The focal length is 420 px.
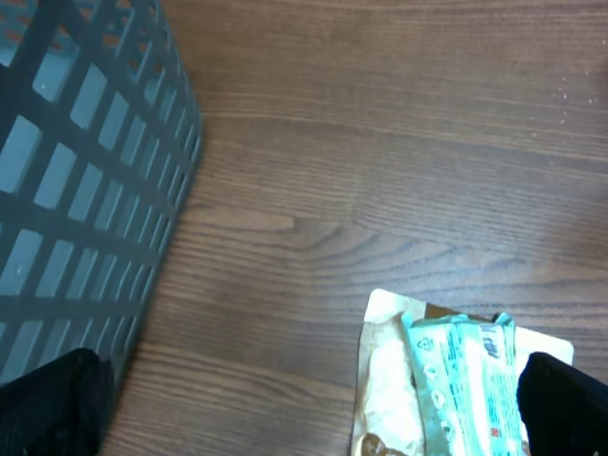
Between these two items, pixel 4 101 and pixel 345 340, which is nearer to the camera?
pixel 4 101

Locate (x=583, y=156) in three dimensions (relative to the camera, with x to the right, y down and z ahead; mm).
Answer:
(233, -60, 342)

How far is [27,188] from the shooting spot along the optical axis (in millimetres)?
167

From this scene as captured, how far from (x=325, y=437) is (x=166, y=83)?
10.85 inches

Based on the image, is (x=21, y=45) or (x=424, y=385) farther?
(x=424, y=385)

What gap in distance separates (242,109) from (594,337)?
0.343 m

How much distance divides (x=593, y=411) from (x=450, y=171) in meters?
0.298

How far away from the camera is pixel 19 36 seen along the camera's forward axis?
146 millimetres

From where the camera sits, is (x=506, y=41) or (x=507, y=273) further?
(x=506, y=41)

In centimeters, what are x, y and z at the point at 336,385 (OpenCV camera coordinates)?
(2.5, 12.1, 31.9)

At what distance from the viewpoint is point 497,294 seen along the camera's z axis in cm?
32.4

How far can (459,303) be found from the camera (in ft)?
1.067

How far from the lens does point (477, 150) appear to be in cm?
35.1

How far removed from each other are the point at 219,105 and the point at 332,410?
278 millimetres

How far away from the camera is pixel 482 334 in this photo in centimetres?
28.9

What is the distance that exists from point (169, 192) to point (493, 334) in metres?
0.258

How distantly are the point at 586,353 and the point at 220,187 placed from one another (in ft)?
1.047

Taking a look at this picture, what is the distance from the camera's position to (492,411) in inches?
10.54

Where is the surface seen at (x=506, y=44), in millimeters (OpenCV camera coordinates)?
(182, -165, 370)

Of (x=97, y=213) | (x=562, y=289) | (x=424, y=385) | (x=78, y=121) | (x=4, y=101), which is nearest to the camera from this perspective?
(x=4, y=101)

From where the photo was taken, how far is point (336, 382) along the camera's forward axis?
320 millimetres

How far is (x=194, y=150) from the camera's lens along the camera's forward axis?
33.9 centimetres

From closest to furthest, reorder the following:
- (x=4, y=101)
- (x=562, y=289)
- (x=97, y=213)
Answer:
(x=4, y=101)
(x=97, y=213)
(x=562, y=289)
